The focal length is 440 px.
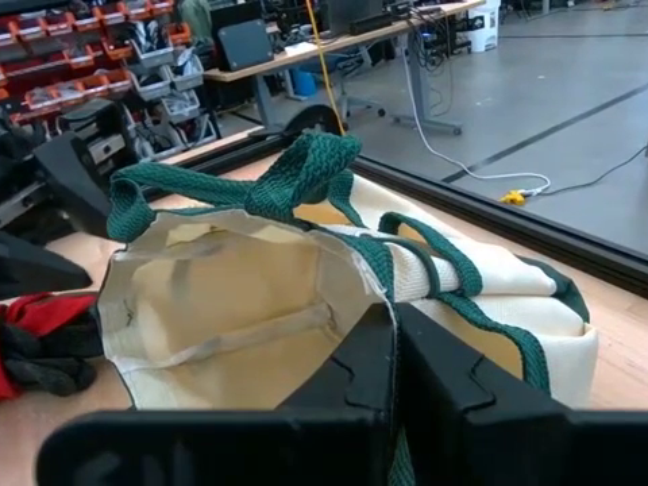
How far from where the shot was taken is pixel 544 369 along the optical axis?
0.116 meters

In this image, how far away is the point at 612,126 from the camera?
2472mm

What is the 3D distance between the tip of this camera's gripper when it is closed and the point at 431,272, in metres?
0.021

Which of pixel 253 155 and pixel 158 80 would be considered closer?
pixel 253 155

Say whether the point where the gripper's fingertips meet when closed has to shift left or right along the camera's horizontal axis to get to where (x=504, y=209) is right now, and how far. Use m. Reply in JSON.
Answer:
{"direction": "right", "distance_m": 0.138}

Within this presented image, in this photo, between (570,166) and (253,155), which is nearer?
(253,155)

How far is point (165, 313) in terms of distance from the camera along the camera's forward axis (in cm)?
16.8

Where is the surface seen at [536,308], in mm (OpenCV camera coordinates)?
(66, 20, 132)

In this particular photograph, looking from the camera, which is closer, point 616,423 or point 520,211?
point 616,423

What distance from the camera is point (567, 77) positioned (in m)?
3.408

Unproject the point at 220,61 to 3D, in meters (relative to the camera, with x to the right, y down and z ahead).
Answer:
(-0.488, -0.861, 2.097)

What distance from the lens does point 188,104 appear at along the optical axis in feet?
6.809

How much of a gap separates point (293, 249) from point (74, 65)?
7.068 feet

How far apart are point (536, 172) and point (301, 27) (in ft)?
5.369

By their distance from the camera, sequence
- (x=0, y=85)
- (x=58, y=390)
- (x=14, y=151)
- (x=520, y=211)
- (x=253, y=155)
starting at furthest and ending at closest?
(x=0, y=85) > (x=253, y=155) > (x=520, y=211) > (x=58, y=390) > (x=14, y=151)

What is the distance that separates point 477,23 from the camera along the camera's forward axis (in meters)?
4.248

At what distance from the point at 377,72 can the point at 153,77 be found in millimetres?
2505

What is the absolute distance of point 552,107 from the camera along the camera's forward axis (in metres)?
2.953

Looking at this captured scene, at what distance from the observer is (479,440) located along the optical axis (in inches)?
2.02

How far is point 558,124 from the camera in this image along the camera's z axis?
2672mm

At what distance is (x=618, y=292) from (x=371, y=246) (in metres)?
0.244

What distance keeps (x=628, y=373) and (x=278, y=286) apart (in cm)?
20.5

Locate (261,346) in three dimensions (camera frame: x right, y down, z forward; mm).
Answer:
(-22, 36, 154)

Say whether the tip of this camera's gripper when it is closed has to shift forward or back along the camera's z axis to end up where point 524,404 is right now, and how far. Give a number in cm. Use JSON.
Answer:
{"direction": "back", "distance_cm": 5.1}

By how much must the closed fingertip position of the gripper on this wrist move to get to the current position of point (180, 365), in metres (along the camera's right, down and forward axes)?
(-0.069, 0.026, 0.056)

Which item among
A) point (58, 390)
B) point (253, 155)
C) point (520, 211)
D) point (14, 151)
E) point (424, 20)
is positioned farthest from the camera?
point (424, 20)

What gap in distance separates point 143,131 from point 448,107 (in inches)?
91.70
